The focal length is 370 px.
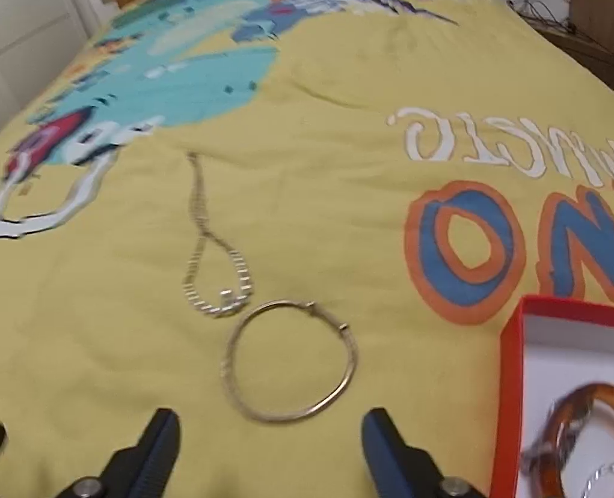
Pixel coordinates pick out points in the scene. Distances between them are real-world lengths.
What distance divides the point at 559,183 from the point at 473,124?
4.11 inches

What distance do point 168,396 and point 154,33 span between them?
1.035 meters

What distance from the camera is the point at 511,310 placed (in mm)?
183

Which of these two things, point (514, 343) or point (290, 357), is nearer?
point (514, 343)

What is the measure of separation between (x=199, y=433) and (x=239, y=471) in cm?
2.9

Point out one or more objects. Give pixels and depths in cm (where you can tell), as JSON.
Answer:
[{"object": "thin gold bangle", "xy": [290, 361]}, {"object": "red box", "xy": [511, 369], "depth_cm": 14.6}, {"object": "silver chain necklace", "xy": [213, 268]}, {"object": "yellow bedspread", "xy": [96, 334], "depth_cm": 20.5}]

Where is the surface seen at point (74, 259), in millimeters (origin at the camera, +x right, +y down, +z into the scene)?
(-187, 2, 258)

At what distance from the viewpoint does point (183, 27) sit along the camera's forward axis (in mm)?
811

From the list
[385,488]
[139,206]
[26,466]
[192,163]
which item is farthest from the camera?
[192,163]

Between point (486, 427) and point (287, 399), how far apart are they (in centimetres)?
9.9

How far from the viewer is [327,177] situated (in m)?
0.274

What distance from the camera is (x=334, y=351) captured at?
0.181 m

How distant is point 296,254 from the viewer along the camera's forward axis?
0.741 feet

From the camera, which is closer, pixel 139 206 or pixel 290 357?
pixel 290 357

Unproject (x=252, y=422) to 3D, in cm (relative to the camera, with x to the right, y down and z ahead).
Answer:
(-2.5, 8.2, 16.0)

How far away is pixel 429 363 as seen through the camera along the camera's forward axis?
170 mm

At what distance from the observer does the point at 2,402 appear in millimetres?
179

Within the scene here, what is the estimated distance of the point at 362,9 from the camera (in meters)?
0.696
